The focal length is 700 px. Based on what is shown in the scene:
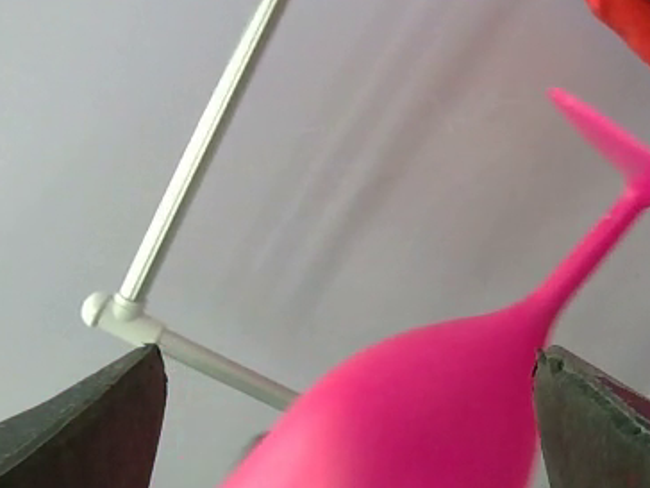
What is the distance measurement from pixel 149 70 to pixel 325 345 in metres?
0.336

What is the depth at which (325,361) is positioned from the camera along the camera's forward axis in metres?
0.764

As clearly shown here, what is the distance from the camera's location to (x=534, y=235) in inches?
30.56

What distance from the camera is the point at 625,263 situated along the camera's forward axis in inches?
31.16

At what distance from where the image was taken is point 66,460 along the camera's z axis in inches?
3.83

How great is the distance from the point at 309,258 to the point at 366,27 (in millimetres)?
246

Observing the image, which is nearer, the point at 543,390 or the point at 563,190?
the point at 543,390

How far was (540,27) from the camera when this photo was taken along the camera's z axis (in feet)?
2.471

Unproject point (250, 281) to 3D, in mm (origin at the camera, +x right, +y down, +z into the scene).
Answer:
(-78, 41, 746)

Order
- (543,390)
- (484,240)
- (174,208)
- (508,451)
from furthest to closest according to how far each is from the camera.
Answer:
(484,240), (174,208), (508,451), (543,390)

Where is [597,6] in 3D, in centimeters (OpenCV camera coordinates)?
(15.0, -13.0, 38.5)

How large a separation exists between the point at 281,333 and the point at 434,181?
0.767 feet

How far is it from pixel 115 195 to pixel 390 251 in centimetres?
29.1

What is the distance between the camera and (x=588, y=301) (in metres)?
0.791

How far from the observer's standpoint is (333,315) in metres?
0.760

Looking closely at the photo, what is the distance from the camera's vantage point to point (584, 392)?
0.115 metres

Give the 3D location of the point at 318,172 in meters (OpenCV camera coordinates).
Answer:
(-0.006, -0.074, 0.743)

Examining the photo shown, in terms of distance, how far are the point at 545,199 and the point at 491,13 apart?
0.207m

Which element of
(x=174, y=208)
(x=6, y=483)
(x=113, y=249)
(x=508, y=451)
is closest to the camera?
(x=6, y=483)

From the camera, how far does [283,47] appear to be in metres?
0.727

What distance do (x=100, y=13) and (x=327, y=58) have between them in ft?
0.737

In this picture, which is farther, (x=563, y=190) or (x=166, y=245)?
(x=563, y=190)

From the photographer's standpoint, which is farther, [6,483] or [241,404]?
[241,404]
